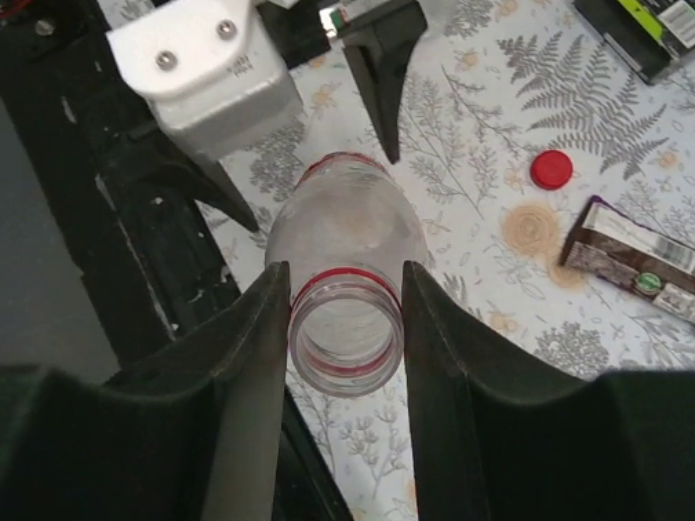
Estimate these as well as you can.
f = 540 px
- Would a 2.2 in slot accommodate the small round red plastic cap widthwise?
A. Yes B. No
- A
